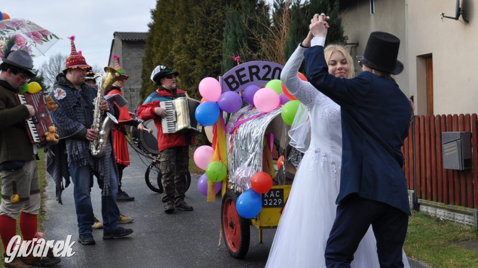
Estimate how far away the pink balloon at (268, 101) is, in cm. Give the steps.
Opposite edges: (253, 100), (280, 100)
Actual span ≈ 27.0 cm
Span in the image = 280 - 253 = 27 px
Focal length ≈ 530 px
Distance = focal length × actual span / span in the image = 530 × 27.0 / 27 = 530.0 cm
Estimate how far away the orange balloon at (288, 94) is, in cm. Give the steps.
Opposite edges: (281, 83), (295, 100)
Actual span ≈ 21.5 cm
Span in the image = √((295 - 281)² + (100 - 83)²) = 22 px
Distance = focal length × actual span / span in the image = 530 × 21.5 / 22 = 518.0 cm
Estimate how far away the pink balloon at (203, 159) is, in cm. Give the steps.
Opposite edges: (210, 146), (197, 166)
Actual span ≈ 28.3 cm
Span in the image = √((210 - 197)² + (166 - 146)²) = 24 px
Distance = focal length × actual span / span in the image = 530 × 28.3 / 24 = 625.0 cm
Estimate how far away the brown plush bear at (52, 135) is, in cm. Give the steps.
Opposite edges: (51, 125), (51, 141)
Actual span ≈ 16.1 cm
Span in the image = 141 - 125 = 16 px
Distance = focal length × actual span / span in the image = 530 × 16.1 / 16 = 533.3 cm
